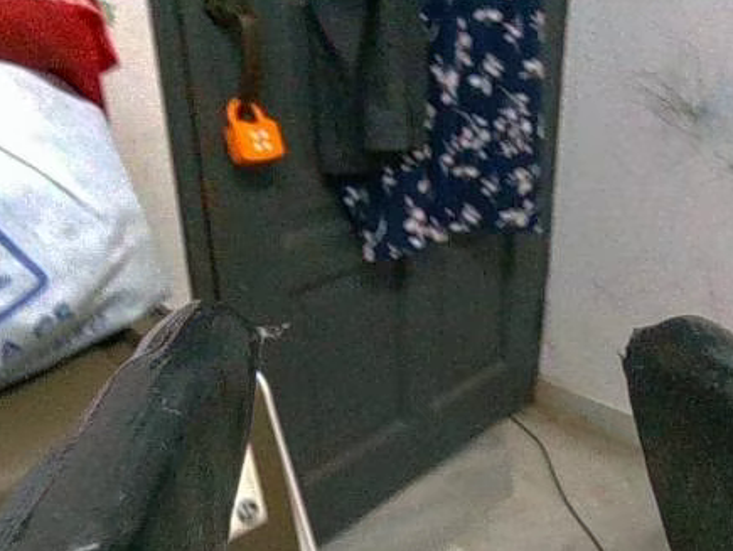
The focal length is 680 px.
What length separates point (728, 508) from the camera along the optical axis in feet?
0.233

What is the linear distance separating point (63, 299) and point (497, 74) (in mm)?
790

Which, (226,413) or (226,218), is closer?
(226,413)

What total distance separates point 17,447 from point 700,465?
1.123ft

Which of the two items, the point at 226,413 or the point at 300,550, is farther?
the point at 300,550

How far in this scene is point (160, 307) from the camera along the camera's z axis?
0.485 meters

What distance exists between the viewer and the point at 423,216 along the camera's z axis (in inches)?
39.50

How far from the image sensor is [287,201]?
92.0 centimetres

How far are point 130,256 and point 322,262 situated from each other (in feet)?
1.761

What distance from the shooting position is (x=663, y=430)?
89 millimetres

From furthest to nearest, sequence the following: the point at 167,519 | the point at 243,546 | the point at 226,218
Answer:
the point at 226,218 > the point at 243,546 > the point at 167,519

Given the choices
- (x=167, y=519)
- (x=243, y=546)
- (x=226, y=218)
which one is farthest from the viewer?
(x=226, y=218)

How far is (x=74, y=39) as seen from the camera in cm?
48.7

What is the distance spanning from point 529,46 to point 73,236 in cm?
79.3

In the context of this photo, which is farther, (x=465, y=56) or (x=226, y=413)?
(x=465, y=56)

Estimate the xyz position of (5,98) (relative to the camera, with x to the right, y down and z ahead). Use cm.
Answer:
(-22.7, -11.1, 44.6)

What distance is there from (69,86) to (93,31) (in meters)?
0.043

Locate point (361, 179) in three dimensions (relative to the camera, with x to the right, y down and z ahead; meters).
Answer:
(-0.007, -0.130, 0.953)

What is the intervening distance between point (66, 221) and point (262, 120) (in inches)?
17.45

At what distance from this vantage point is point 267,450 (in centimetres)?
38.7

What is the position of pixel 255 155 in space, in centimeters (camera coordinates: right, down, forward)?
(-13.2, -14.0, 82.7)

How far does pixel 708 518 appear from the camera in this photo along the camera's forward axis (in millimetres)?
76

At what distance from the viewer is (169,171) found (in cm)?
79.8
